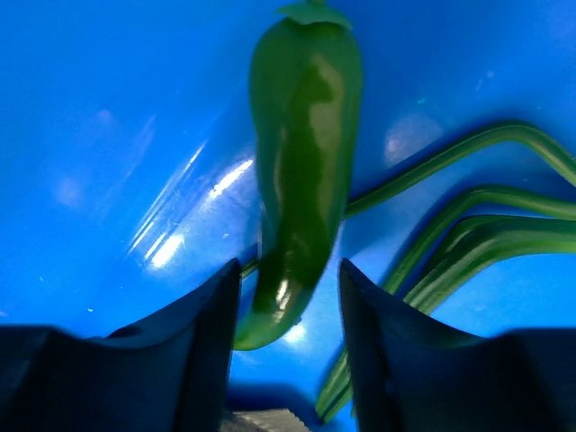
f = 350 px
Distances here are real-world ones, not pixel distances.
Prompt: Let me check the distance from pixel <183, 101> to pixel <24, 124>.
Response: approx 0.066m

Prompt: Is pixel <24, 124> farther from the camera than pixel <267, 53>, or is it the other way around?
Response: Pixel <24, 124> is the more distant one.

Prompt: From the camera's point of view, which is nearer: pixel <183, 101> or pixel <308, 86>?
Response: It's pixel <308, 86>.

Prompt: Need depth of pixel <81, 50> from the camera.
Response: Maybe 0.117m.

